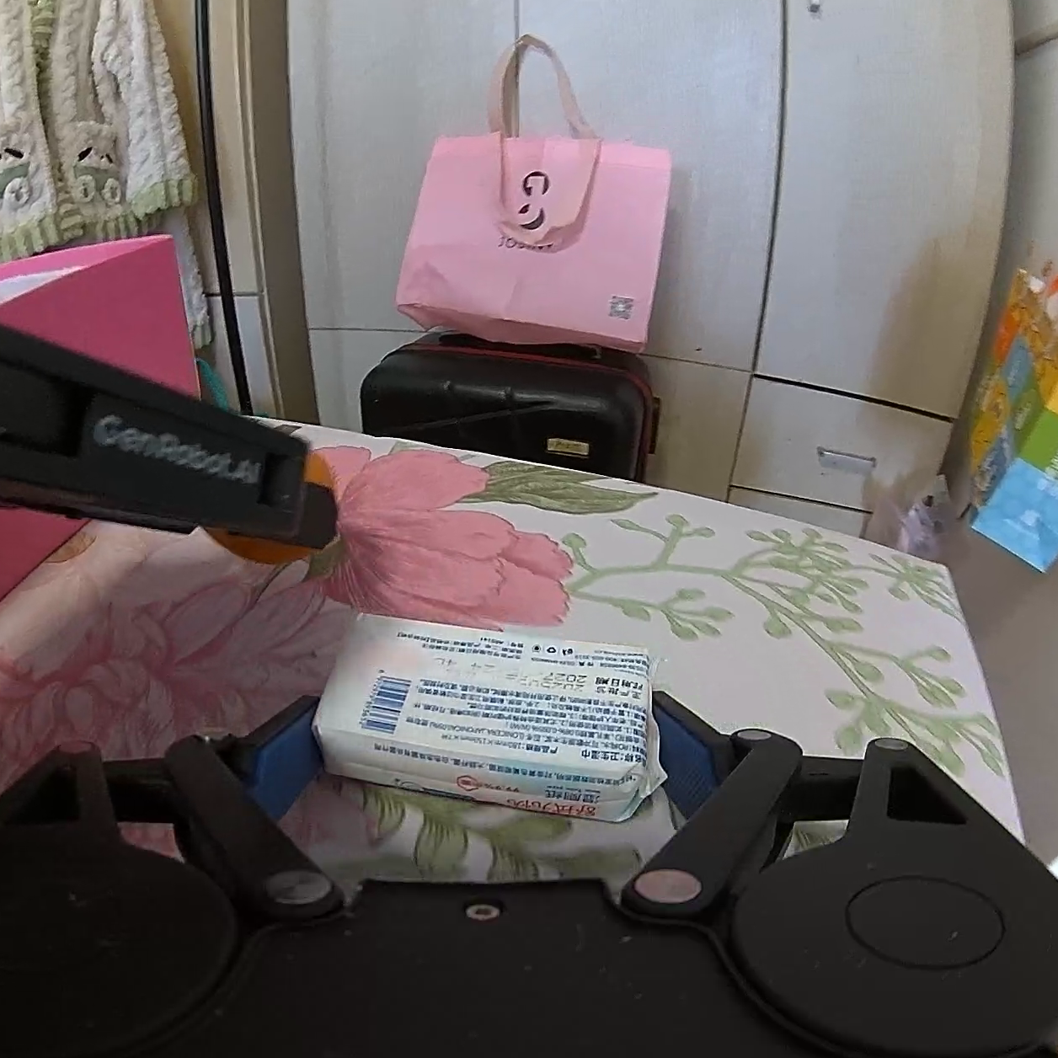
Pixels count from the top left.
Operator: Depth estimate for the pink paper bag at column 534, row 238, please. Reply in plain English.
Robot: About 67.4 centimeters.
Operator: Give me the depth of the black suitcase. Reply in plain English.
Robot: The depth is 69.1 centimeters.
